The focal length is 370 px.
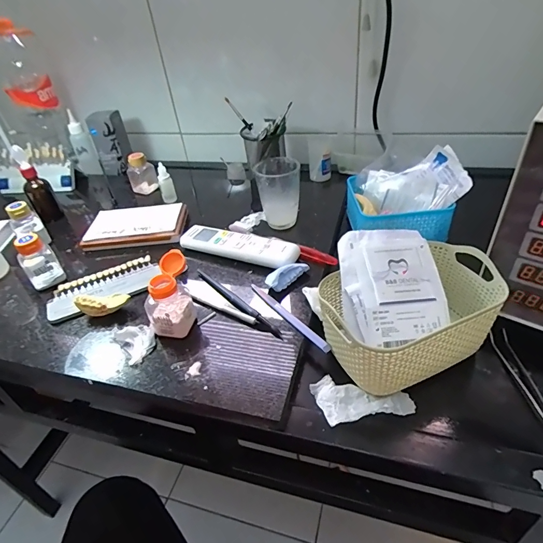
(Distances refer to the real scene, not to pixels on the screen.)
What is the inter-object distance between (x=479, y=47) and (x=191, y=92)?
703 mm

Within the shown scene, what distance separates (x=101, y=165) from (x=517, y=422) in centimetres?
90.5

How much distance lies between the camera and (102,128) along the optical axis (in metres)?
0.806

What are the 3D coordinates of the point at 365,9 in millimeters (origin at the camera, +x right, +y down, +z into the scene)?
(157, -438, 626)

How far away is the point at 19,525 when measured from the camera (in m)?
0.986

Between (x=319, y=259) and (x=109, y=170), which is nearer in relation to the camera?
(x=319, y=259)

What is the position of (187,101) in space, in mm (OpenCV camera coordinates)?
(-236, -476, 1052)

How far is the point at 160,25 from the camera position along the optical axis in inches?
30.53

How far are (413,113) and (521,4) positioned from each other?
0.707 ft

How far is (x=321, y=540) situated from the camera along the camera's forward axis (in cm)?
89.6

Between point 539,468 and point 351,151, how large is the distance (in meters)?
0.621

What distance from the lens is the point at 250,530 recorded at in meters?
0.940

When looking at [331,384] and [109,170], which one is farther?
[109,170]

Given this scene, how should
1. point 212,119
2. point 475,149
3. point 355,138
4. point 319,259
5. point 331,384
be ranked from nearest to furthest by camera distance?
1. point 331,384
2. point 319,259
3. point 475,149
4. point 355,138
5. point 212,119

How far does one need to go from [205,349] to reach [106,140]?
0.621 m

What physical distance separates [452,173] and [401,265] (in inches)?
8.19

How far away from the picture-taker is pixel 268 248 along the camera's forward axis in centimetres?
51.4

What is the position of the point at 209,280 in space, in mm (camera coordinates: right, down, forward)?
(-83, 12, 500)

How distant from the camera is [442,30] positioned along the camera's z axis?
641mm

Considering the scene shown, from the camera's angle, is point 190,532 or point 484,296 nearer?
point 484,296

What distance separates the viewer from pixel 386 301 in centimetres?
37.9

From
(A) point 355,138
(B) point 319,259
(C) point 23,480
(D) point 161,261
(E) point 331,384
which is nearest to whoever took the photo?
(E) point 331,384

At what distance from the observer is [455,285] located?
1.362ft
